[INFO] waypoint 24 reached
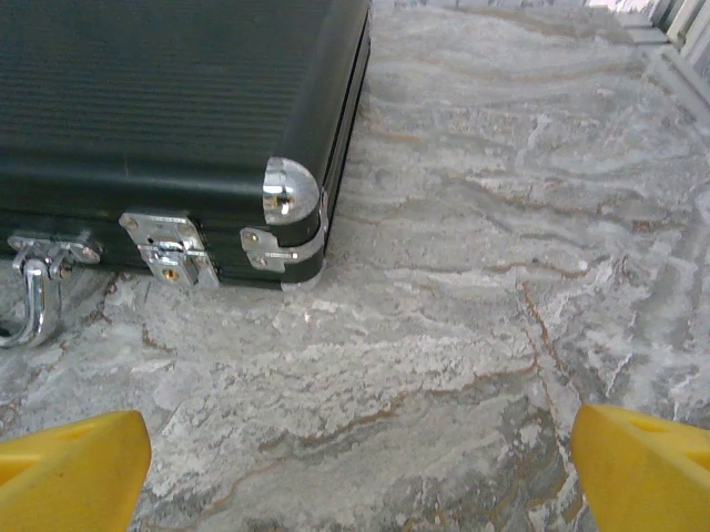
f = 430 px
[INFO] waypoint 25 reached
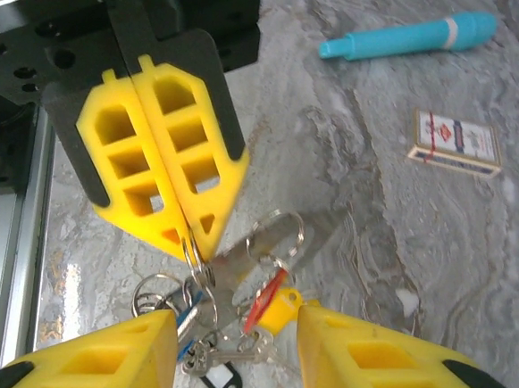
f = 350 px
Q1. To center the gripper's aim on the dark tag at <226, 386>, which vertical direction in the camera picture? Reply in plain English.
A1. Looks like down.

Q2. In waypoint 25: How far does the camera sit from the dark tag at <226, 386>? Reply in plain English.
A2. Roughly 9.6 inches.

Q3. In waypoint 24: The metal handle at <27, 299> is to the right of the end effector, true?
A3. No

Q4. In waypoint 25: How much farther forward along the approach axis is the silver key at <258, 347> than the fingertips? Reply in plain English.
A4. About 4.5 inches, forward only.

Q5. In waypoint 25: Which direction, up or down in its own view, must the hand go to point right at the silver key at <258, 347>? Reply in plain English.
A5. Shift down.

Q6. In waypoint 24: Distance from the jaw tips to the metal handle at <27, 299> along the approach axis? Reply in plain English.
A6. 2.8 inches more.

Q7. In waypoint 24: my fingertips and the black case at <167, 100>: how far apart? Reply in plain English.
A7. Something like 5.5 inches.

